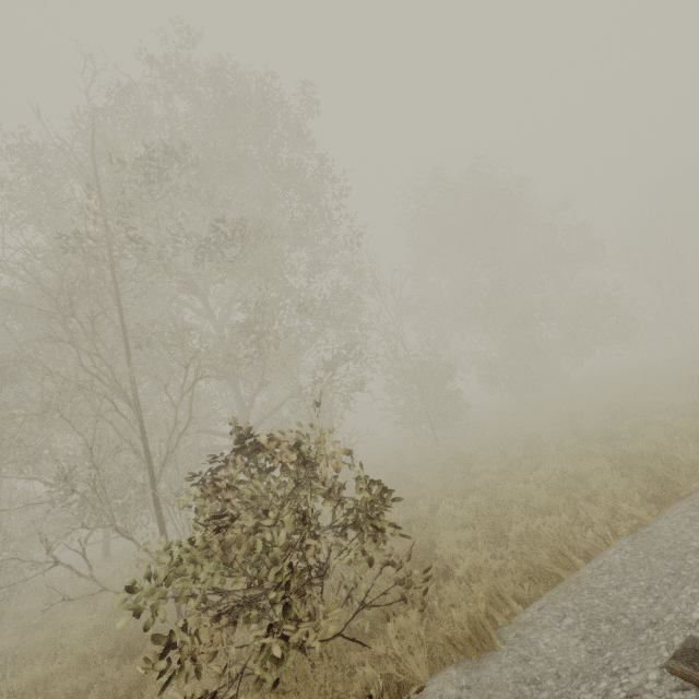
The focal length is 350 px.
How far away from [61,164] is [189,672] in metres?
16.0

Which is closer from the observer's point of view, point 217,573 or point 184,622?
point 184,622

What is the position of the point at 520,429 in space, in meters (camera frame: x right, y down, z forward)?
(7.29, 3.43, 14.91)

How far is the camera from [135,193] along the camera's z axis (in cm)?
862

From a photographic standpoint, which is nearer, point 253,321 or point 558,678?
point 558,678

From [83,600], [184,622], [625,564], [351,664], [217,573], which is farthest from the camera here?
[83,600]

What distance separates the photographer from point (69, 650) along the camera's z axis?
716cm

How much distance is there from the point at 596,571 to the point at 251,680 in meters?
4.50

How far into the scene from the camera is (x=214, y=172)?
12.9m

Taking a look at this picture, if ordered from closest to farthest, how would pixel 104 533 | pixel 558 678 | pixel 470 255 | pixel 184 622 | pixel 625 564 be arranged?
1. pixel 558 678
2. pixel 184 622
3. pixel 625 564
4. pixel 104 533
5. pixel 470 255

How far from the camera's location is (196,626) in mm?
3137

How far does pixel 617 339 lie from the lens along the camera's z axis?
22.2 meters

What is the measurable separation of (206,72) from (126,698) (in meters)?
16.7

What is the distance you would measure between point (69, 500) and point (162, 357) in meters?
9.70

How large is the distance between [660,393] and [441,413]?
9.88m

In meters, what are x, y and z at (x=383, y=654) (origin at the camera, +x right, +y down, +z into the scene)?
(0.42, 3.68, 4.22)

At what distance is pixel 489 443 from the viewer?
1341cm

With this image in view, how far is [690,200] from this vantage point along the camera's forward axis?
34156 mm

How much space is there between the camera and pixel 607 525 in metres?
5.51

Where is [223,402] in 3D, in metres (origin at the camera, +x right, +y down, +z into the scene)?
(-6.75, 2.83, 18.69)

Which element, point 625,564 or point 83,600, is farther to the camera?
point 83,600

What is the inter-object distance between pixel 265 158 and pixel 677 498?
15.9m

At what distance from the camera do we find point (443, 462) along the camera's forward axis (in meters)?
13.1
